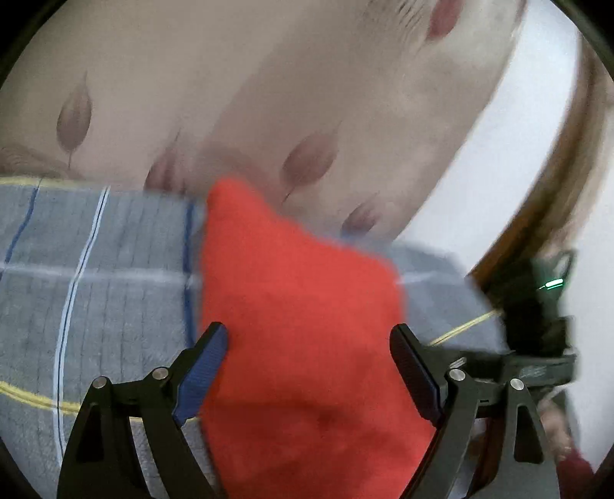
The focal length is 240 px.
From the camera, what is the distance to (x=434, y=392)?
61 millimetres

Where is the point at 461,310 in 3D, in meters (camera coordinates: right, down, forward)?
(0.291, 0.096, 0.371)

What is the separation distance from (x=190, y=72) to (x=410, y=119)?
0.254 m

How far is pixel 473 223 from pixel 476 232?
65 millimetres

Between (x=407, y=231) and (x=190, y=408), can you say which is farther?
(x=407, y=231)

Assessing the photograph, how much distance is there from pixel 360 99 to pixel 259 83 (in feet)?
0.334

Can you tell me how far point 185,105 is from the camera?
169 mm

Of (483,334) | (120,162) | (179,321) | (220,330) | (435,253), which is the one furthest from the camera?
(435,253)

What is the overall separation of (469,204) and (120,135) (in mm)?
613

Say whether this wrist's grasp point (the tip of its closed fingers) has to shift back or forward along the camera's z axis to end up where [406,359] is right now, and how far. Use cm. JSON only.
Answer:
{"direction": "back", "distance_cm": 4.3}

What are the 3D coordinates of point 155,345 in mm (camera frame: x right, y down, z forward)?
(-103, 59, 131)

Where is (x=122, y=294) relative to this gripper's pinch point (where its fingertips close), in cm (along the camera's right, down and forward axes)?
(-14.2, -0.8, 1.0)

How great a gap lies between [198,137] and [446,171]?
14.62 inches

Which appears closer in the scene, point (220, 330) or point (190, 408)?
point (190, 408)

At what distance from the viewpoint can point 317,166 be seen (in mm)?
256

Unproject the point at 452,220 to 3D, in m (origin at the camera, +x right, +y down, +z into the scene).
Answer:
(0.319, -0.085, 0.445)

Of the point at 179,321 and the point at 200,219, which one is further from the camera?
the point at 200,219

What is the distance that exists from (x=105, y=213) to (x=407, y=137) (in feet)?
1.200

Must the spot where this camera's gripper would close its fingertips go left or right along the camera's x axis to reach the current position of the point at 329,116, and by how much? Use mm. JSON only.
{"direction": "right", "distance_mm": 24}

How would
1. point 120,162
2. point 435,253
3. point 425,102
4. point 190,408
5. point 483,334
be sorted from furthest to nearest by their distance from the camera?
1. point 435,253
2. point 483,334
3. point 425,102
4. point 120,162
5. point 190,408

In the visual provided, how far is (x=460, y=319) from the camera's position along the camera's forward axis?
0.347 meters

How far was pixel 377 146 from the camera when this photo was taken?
10.13 inches

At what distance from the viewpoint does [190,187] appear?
23.6 cm

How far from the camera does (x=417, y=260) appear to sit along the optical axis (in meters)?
0.412

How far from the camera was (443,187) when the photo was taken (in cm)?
35.8

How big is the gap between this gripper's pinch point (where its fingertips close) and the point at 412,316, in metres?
0.215

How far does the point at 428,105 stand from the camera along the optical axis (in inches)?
9.04
